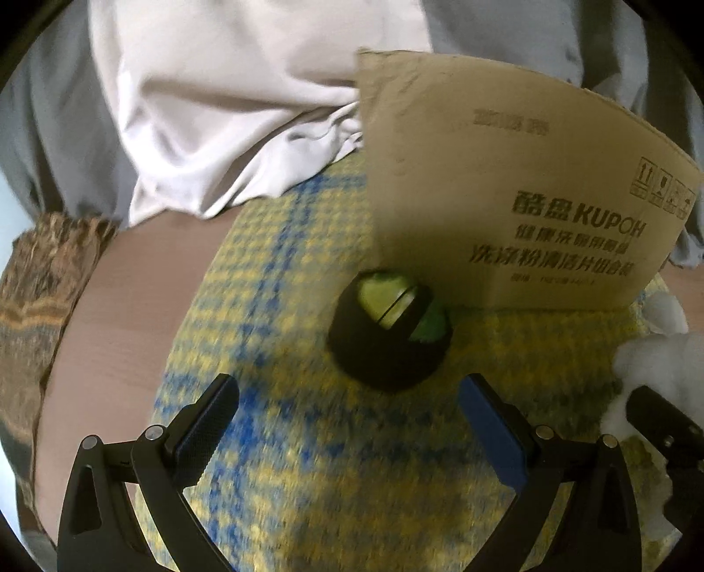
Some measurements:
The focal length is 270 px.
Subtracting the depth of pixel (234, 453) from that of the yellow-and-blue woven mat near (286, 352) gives 4.1 cm.
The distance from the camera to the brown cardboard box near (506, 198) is 10.2 cm.
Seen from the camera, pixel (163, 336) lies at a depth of 20.0 cm.
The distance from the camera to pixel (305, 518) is 10.8 cm.
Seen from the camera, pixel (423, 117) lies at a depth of 8.2 cm.
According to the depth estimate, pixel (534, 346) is 15.1 cm from the camera.
